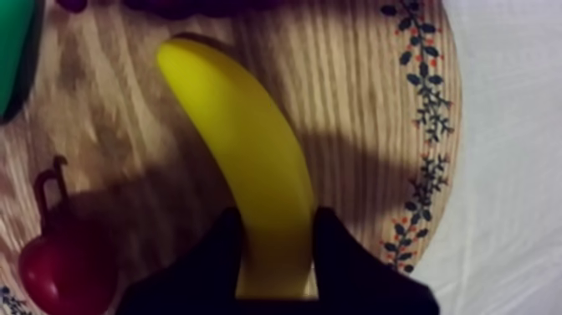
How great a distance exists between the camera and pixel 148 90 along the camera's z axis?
122mm

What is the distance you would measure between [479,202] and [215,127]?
164mm

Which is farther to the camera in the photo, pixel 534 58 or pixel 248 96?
pixel 534 58

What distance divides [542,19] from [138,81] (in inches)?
9.42

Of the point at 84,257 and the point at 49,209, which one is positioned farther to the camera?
the point at 49,209

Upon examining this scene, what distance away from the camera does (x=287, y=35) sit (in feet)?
0.412

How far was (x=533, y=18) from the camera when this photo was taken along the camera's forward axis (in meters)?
0.151

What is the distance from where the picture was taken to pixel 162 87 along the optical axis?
0.123m

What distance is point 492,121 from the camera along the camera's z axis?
0.537 ft

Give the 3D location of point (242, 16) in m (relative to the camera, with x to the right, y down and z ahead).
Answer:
(-0.019, -0.057, 0.121)

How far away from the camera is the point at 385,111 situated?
0.137m

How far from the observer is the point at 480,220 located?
18.3cm

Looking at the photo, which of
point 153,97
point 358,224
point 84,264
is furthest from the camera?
point 358,224

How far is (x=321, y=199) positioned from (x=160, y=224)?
0.075 metres

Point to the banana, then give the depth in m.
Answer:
[251, 160], 0.115 m

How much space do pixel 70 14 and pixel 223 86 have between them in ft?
0.258

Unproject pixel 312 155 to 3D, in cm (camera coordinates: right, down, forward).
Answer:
(1.0, -0.1, 14.1)

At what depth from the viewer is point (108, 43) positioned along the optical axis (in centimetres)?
11.3
